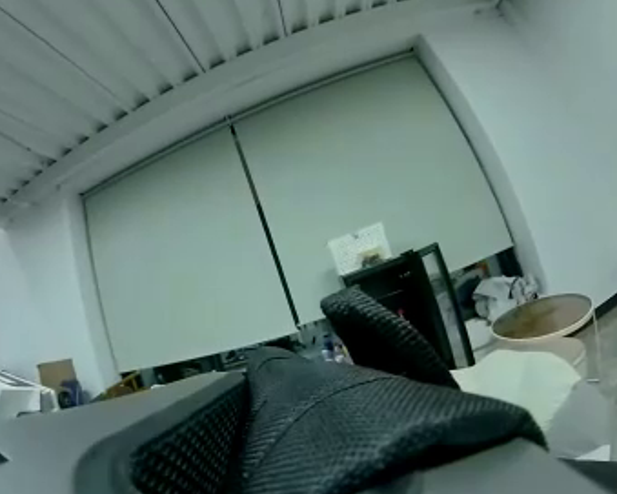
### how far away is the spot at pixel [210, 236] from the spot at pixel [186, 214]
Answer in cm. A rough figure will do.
29 centimetres.

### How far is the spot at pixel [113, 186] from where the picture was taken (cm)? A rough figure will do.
221 centimetres.

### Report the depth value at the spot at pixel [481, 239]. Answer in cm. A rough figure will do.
196 centimetres.

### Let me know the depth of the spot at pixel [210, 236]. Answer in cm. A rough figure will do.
209 centimetres.

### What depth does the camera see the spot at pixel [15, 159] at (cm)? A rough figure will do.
162 centimetres.

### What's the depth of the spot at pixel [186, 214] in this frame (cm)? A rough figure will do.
212 centimetres.

